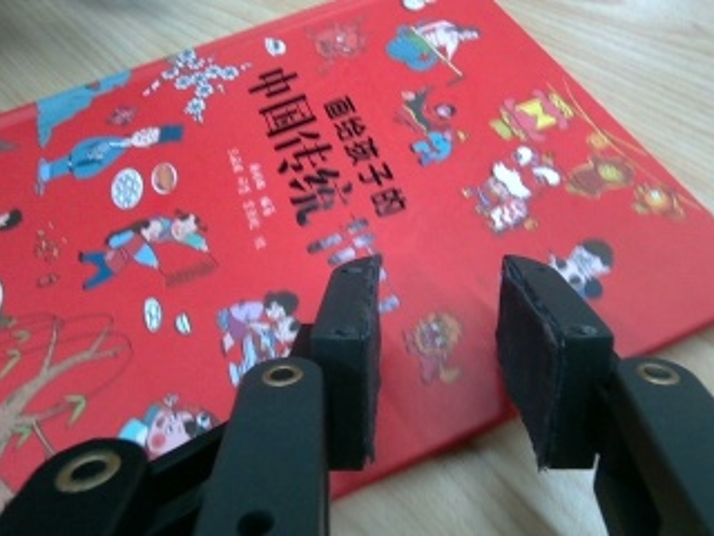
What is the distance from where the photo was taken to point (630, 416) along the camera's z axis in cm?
5.8

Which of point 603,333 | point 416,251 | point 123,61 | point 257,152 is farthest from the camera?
point 123,61

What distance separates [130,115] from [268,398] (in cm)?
15.4

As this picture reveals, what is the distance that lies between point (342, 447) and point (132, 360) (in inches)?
2.92

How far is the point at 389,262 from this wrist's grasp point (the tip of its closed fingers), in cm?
2.0

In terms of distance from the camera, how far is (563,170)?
13.2 cm

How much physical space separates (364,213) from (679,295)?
82mm

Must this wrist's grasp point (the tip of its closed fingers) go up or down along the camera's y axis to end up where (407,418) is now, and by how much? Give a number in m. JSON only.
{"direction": "down", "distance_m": 0.026}

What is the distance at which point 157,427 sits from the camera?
0.115 m

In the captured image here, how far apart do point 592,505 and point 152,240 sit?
0.132 meters

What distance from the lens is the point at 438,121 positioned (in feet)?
0.494

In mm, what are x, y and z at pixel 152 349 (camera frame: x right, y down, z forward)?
(-51, 20, 126)

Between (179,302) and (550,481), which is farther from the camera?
(179,302)

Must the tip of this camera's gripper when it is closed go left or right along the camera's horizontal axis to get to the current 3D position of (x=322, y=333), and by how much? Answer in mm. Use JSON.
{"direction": "left", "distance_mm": 24}

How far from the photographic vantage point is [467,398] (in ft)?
0.343

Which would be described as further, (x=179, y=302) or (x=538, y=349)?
(x=179, y=302)

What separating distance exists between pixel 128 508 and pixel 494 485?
7.9 centimetres

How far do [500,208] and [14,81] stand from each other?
0.223m

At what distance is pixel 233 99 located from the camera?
0.573ft

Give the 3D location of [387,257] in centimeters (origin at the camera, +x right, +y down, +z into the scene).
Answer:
(0.8, -0.3, 12.8)

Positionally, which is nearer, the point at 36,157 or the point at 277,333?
the point at 277,333

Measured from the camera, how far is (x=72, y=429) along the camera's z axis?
11.9 cm

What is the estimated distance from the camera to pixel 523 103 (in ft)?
0.487

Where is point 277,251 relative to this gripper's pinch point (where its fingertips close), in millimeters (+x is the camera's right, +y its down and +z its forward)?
(-40, -11, 24)

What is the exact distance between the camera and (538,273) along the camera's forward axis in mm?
84

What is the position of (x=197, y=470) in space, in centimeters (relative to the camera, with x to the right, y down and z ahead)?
(-2.1, 2.6, 6.6)

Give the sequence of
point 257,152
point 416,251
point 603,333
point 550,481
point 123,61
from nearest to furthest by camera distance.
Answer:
point 603,333, point 550,481, point 416,251, point 257,152, point 123,61
